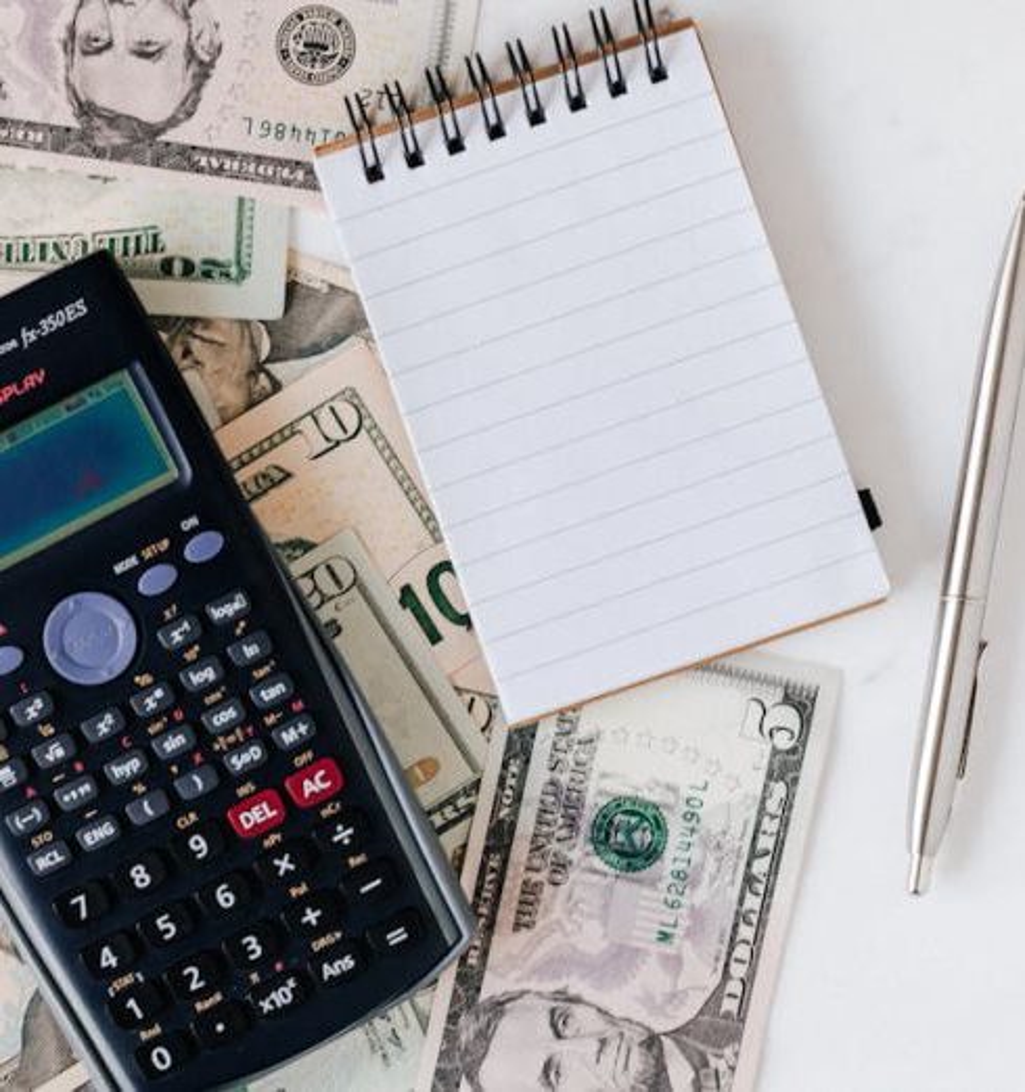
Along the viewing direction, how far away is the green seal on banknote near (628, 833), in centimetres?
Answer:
approx. 52 cm
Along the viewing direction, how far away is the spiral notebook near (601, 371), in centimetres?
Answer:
approx. 51 cm
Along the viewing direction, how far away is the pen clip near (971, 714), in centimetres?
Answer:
approx. 52 cm
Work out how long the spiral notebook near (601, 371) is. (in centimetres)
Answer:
approx. 12 cm
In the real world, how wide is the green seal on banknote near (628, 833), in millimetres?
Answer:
approx. 16 mm
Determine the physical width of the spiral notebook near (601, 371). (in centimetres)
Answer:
approx. 8 cm
